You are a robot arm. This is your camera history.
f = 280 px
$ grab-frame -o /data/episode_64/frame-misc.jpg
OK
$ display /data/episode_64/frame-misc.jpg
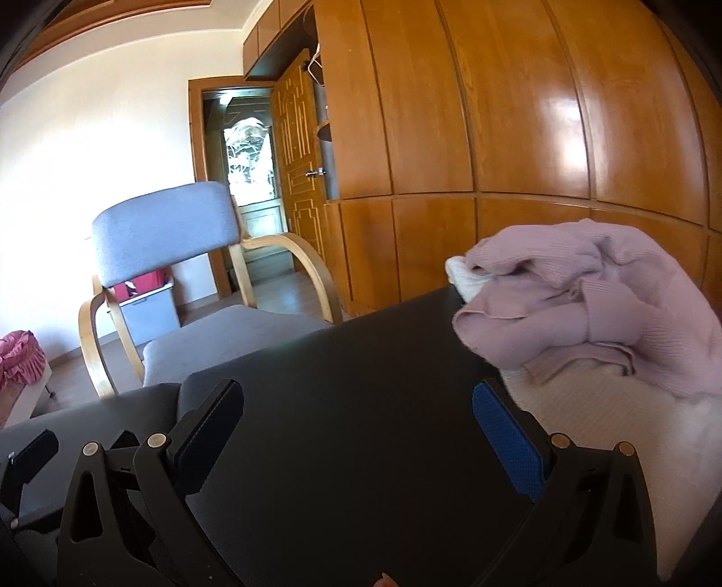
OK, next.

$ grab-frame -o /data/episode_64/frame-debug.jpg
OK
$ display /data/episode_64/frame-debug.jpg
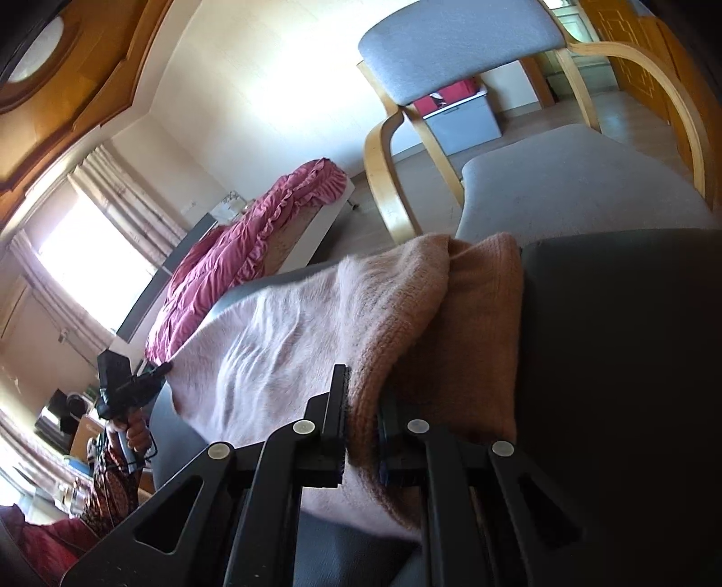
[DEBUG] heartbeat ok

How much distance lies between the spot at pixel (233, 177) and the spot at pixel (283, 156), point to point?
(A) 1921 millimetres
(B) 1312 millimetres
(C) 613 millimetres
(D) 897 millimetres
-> (D)
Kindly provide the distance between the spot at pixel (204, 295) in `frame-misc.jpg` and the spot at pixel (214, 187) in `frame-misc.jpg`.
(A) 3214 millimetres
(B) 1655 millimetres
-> (B)
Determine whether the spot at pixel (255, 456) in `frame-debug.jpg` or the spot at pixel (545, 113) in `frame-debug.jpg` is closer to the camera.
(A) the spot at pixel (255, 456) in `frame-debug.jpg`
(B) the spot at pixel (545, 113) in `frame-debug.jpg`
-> (A)
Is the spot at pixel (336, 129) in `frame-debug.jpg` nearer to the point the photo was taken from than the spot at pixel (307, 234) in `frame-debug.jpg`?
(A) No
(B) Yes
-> (A)
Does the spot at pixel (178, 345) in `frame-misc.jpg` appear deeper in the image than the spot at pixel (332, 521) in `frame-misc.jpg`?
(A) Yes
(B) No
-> (A)
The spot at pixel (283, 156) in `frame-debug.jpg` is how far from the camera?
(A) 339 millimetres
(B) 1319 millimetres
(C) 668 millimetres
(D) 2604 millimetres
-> (D)
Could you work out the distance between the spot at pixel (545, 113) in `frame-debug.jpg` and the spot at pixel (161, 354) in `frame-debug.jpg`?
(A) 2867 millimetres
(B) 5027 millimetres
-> (A)
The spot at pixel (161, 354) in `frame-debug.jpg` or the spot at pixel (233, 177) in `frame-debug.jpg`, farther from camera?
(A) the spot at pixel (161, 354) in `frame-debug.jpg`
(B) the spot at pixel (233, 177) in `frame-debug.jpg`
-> (B)
